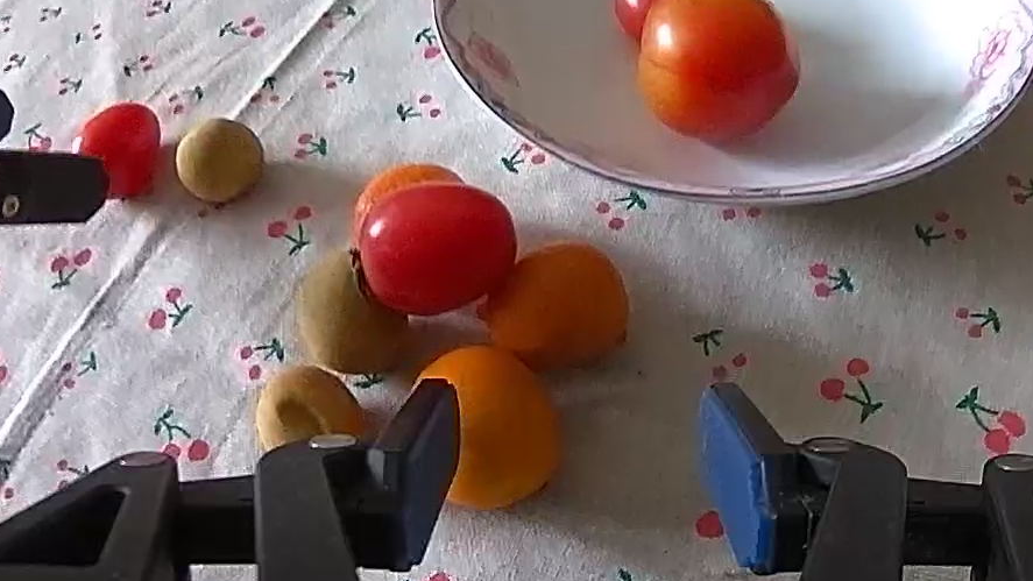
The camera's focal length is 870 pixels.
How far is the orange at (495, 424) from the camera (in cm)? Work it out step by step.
Real size ≈ 3.5 cm
Opposite edges: (474, 345), (517, 503)
Size in the image = √((517 − 474)² + (503 − 345)²) = 164 px
Distance = focal length × real size / size in the image = 870 × 3.5 / 164 = 18.6 cm
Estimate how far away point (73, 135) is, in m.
0.273
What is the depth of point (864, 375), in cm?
19.9
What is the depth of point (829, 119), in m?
0.242
